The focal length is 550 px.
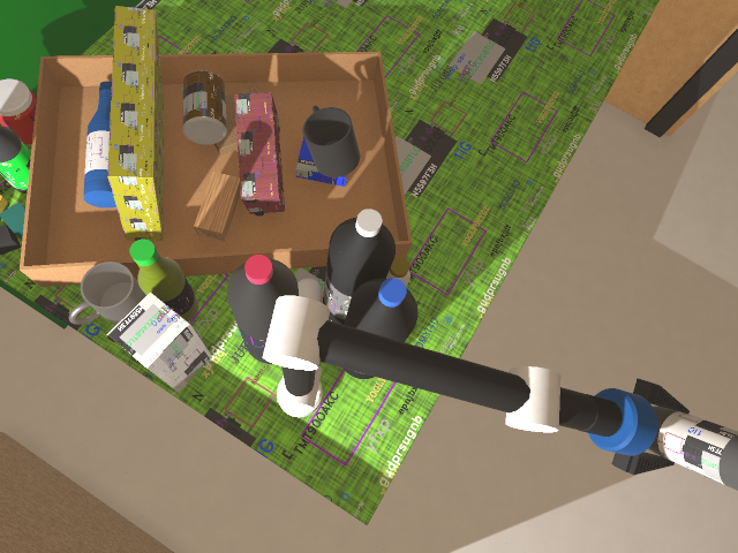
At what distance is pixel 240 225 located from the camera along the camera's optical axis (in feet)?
3.159

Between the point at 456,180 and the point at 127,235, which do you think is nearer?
the point at 127,235

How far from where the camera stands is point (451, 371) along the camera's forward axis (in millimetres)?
538

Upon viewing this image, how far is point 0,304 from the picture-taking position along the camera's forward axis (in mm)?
1708

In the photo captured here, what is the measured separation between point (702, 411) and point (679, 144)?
1.081 metres

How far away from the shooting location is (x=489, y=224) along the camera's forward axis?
3.361 ft

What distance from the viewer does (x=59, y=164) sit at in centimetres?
96.5

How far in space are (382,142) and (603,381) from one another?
4.112 ft

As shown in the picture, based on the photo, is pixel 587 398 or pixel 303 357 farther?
pixel 587 398

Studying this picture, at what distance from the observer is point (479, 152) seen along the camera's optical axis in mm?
1079

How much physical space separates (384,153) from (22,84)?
624 millimetres

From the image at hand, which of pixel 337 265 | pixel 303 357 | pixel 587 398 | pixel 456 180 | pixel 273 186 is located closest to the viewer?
pixel 303 357

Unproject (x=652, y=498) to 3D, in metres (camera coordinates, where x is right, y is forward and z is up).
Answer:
(0.888, 1.725, -0.696)

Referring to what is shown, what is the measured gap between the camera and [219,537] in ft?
5.082

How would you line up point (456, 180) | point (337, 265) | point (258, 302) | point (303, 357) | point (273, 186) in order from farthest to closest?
point (456, 180)
point (273, 186)
point (337, 265)
point (258, 302)
point (303, 357)

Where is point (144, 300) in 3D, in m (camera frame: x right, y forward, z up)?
(-0.288, 0.707, -0.030)

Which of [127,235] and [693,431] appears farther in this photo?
[127,235]

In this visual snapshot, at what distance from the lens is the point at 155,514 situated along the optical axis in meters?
1.551

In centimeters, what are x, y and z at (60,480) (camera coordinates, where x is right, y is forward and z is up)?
(-82.6, 147.4, -54.8)

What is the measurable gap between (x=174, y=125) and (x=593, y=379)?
1.518 meters

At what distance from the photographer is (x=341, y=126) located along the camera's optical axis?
3.098ft

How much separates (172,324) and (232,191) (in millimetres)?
324

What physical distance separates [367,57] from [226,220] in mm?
418
